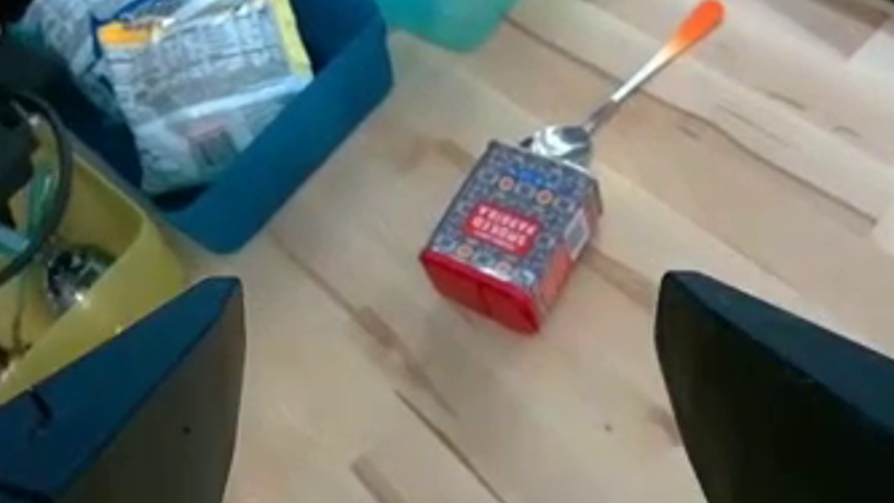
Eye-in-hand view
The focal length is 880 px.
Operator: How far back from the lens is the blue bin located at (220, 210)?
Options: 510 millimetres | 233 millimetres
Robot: 510 millimetres
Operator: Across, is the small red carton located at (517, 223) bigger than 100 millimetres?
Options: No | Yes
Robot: No
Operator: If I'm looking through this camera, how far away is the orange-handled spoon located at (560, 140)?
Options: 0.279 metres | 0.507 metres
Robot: 0.507 metres
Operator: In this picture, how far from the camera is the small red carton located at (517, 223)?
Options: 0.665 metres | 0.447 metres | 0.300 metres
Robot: 0.447 metres
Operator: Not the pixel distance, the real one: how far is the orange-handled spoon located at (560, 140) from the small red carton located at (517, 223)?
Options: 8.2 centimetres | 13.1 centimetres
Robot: 8.2 centimetres
